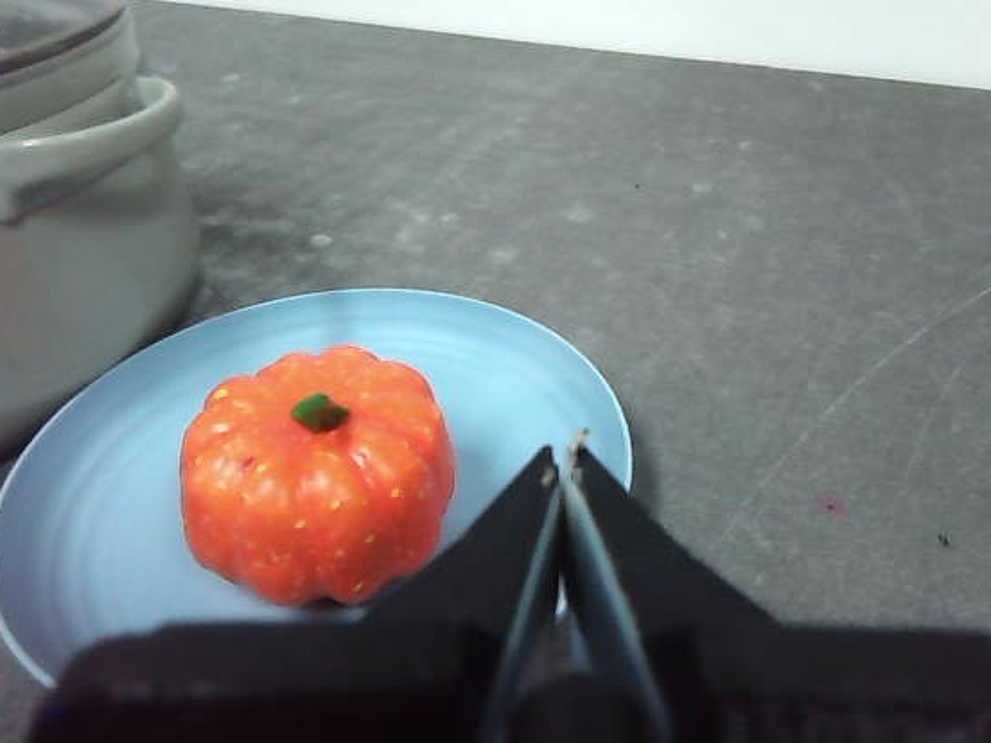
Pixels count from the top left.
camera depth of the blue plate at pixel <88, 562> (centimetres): 25.4
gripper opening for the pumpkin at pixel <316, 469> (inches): 2.9
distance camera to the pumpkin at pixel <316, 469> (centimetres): 22.1
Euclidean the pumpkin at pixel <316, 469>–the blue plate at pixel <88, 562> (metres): 0.094
